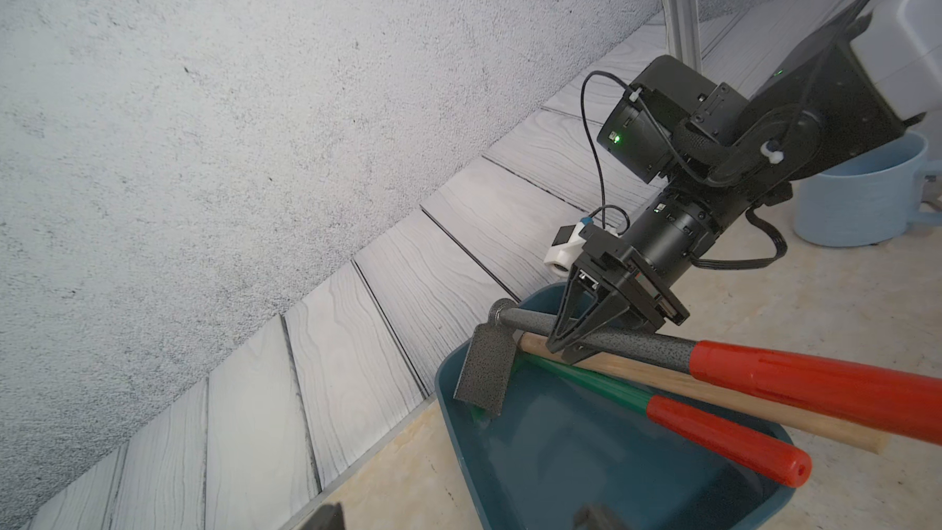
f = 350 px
L/R of the red grip at (x=769, y=456) w.r.t. gripper = right
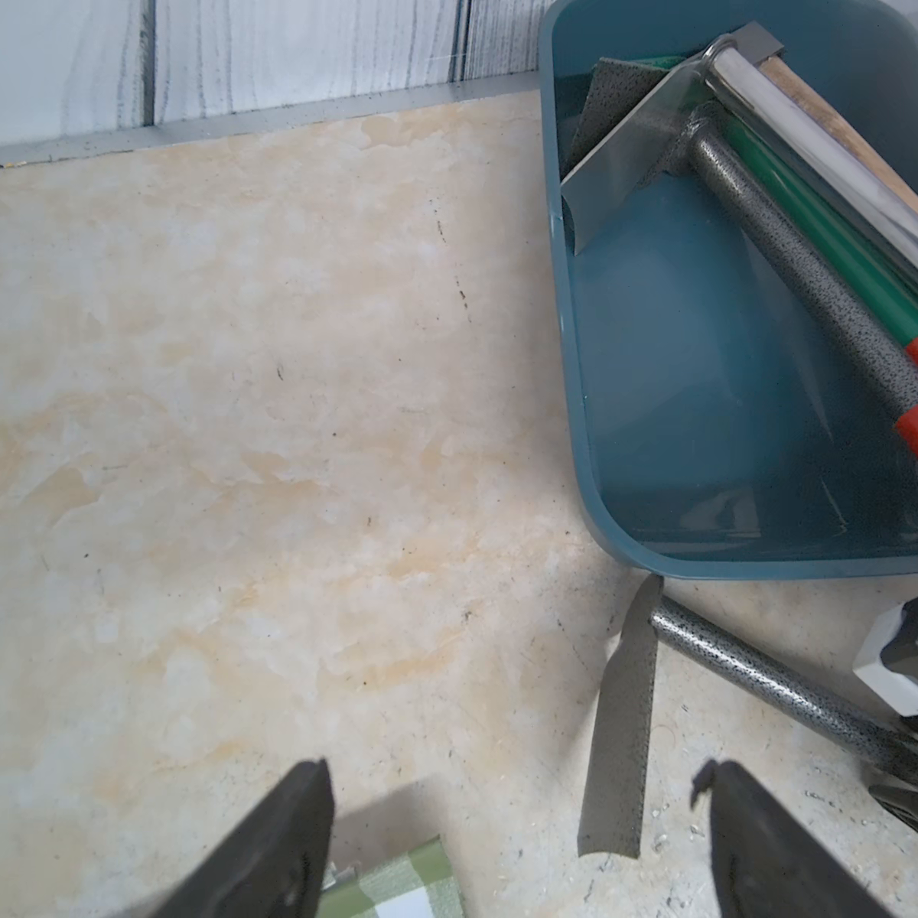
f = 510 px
L/R of the speckled grey shaft at (x=860, y=336) w.r.t. gripper = right
